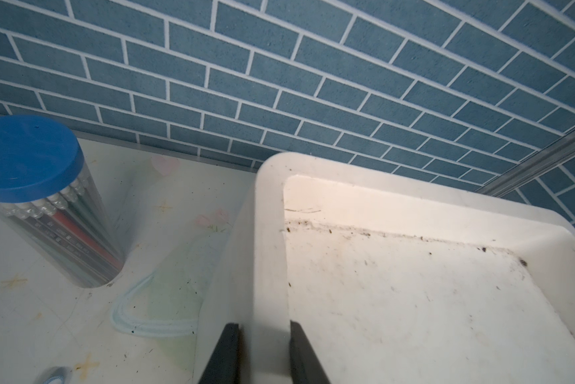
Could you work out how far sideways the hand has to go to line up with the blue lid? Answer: 16.8 centimeters left.
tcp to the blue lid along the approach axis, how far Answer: Approx. 8.7 centimeters.
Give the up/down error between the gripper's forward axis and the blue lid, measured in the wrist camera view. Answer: 4.2 centimeters up.
